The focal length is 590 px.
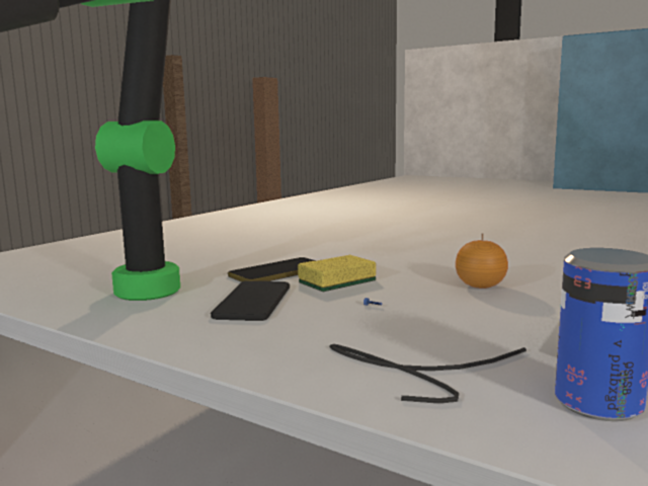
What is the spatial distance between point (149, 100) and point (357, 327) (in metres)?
0.392

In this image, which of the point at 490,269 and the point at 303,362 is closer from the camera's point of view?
the point at 303,362

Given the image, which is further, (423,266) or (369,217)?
(369,217)

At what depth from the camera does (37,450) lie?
1607mm

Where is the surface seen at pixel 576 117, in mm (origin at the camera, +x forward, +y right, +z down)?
(1821, 784, -388)

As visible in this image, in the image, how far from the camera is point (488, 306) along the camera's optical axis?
721mm

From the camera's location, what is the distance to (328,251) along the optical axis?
103.7 centimetres

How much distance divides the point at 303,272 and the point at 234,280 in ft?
0.351

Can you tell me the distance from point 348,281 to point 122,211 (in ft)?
1.042

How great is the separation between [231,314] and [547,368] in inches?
13.62

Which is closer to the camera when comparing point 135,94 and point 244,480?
point 135,94

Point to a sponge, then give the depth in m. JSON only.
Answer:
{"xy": [336, 272], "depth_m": 0.799}

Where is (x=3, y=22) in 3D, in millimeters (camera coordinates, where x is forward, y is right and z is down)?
(486, -266, -183)

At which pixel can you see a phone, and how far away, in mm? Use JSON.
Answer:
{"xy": [269, 270], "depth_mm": 877}

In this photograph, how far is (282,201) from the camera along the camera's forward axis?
168.9cm

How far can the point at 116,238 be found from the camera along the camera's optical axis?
1.189 m

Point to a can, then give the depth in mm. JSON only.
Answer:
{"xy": [603, 334], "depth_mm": 429}

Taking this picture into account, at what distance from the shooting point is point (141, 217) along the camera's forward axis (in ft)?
2.494

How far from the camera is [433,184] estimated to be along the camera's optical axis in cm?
206.7

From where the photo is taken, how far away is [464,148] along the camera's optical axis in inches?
90.02
